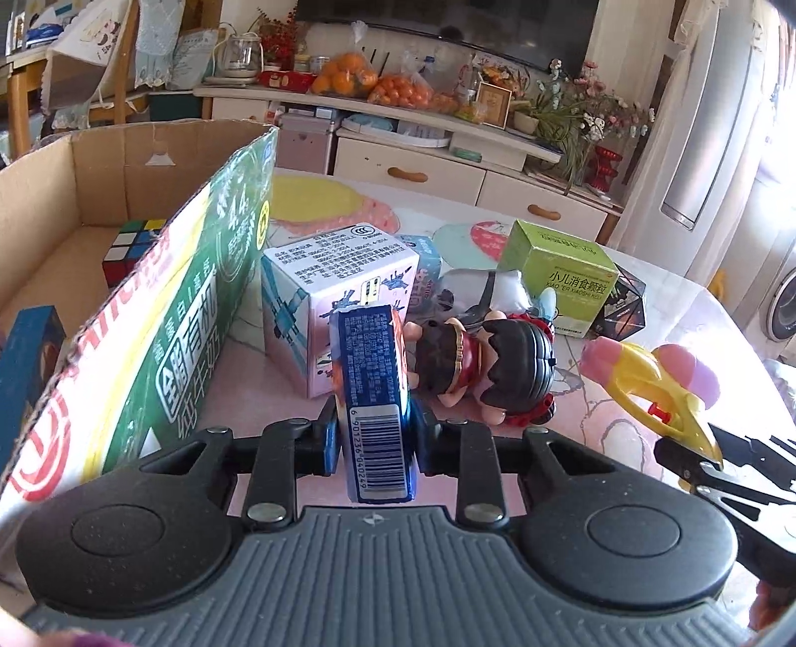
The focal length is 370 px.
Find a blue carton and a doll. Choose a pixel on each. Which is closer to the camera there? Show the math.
Blue carton: pixel (368, 362), depth: about 10.7 cm
Doll: pixel (504, 362), depth: about 16.7 cm
Depths: 10.7 < 16.7
Closer to the camera: blue carton
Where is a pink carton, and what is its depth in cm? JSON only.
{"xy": [327, 272], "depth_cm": 15.0}
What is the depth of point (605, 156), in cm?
122.4
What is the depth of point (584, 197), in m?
1.178
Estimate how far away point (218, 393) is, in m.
0.175
